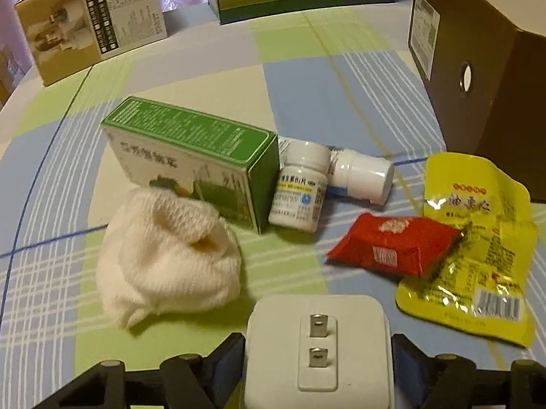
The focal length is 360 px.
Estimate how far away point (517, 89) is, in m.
0.15
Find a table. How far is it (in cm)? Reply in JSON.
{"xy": [279, 67], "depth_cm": 31.6}
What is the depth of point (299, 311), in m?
0.14
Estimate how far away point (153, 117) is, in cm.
18.3
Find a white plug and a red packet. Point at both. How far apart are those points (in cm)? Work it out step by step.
White plug: at (319, 360), depth ≈ 12.8 cm
Red packet: at (395, 246), depth ≈ 16.9 cm
Offset in the image plane ≈ 5.6 cm
Depth offset = 16.9 - 12.8 = 4.1 cm
Total distance = sqrt(offset in the image plane^2 + depth offset^2) = sqrt(5.6^2 + 4.1^2) = 6.9 cm
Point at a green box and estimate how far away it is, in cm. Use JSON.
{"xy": [193, 159], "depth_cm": 17.3}
